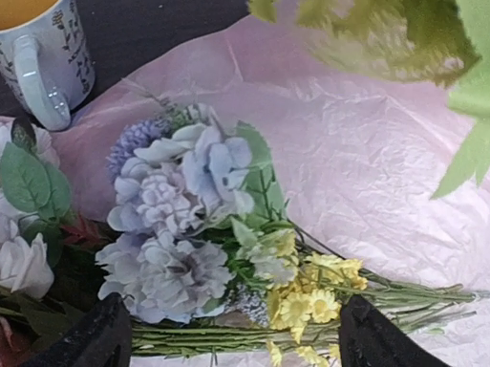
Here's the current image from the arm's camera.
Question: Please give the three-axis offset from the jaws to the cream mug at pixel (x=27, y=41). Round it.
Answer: Left by 15 cm, then up by 8 cm, then forward by 14 cm

